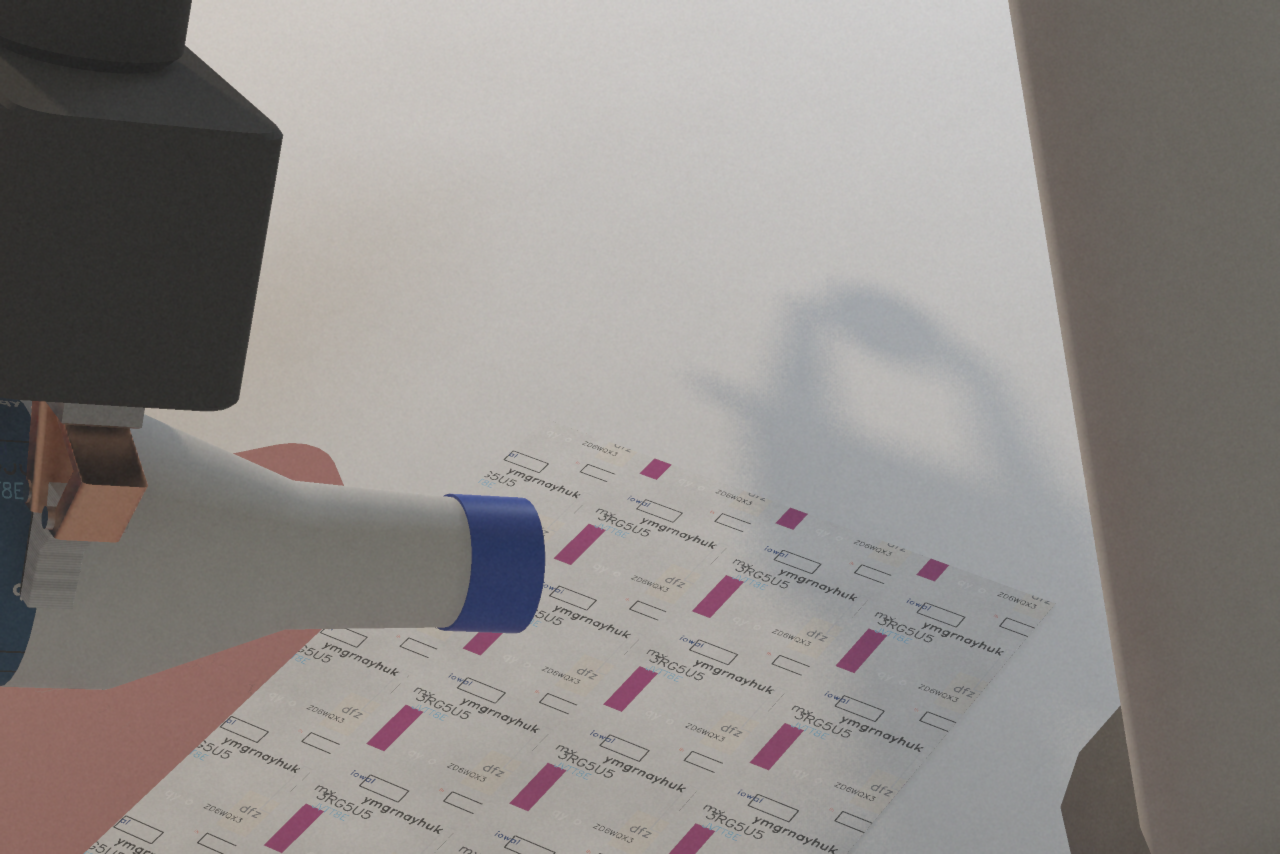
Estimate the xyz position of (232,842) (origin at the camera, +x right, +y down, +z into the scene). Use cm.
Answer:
(-13.1, 13.4, 122.4)

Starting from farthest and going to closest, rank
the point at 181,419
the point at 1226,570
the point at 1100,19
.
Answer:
the point at 181,419
the point at 1226,570
the point at 1100,19

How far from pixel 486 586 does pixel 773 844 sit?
41.9 cm

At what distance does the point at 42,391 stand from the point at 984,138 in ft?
2.881

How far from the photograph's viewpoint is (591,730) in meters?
1.264

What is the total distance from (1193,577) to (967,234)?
64.4cm

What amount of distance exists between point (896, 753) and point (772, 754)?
0.041 m

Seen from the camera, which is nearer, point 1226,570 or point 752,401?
point 1226,570

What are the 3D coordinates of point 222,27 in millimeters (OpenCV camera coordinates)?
(-179, -172, 1635)

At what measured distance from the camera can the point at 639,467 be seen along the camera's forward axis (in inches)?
54.30

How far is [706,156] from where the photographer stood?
60.86 inches

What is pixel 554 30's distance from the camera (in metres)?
1.628

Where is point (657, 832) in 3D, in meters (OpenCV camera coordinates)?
(0.006, 0.130, 1.224)

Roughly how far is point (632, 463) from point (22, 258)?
0.682m

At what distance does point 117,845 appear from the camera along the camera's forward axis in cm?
122.4

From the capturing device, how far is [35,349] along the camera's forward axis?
28.18 inches

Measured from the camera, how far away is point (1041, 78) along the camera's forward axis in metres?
0.791

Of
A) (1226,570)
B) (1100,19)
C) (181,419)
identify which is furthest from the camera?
(181,419)

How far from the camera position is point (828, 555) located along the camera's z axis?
4.384 ft

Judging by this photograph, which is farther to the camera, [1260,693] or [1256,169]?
[1260,693]

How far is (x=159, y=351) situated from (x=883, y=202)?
0.816 m

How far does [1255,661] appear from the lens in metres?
0.877
